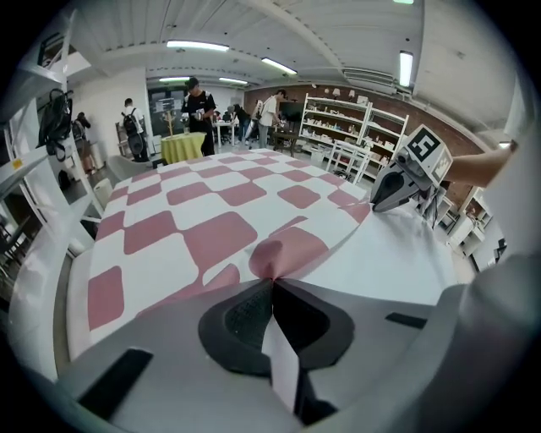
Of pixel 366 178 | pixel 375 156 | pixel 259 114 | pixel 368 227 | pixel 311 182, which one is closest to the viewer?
pixel 368 227

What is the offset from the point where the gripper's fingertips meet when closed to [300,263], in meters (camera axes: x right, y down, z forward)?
(0.024, 0.000, 0.021)

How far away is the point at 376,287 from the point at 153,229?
32.3 centimetres

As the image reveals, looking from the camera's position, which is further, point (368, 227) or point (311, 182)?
point (311, 182)

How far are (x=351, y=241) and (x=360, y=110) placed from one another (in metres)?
4.595

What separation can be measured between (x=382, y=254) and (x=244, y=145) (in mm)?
4768

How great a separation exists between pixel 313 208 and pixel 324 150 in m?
4.073

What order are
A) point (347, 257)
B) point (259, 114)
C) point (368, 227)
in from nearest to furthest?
point (347, 257), point (368, 227), point (259, 114)

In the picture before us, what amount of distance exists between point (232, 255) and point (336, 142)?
9.971 ft

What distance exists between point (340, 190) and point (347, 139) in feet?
12.792

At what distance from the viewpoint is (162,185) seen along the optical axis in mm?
234

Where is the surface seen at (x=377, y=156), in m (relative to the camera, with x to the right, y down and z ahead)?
(2.804, -1.552, 2.601)

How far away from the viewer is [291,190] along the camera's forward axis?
267mm

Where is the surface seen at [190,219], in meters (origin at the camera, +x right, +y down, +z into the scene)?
(-0.120, 0.007, 0.171)

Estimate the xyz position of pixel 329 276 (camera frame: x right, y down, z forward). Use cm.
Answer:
(6.5, 7.0, 12.7)

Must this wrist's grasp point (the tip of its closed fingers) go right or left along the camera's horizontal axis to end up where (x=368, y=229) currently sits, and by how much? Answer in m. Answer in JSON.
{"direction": "right", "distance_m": 0.156}

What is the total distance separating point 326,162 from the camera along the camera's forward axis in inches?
141.34

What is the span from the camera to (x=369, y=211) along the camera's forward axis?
0.748ft

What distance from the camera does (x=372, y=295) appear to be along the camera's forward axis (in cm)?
11.7

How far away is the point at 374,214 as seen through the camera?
0.226 metres

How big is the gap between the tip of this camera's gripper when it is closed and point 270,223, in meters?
0.085

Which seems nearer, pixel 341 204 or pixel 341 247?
pixel 341 247

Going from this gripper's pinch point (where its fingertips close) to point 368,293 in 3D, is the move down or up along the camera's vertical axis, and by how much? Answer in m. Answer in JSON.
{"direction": "down", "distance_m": 0.043}

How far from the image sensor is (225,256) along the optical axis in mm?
135

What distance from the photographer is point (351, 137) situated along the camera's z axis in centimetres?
299.9

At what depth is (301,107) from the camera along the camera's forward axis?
11.863ft

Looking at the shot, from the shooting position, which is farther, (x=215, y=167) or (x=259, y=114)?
(x=259, y=114)
